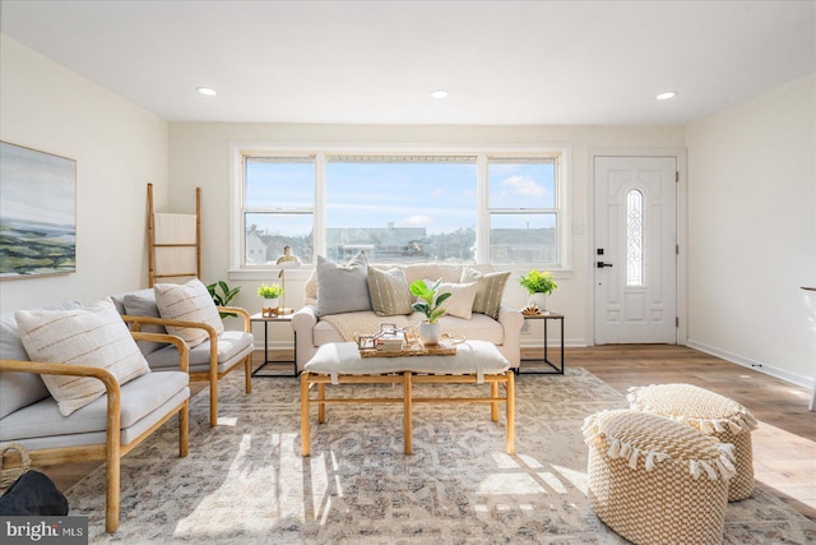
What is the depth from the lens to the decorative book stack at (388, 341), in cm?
248.0
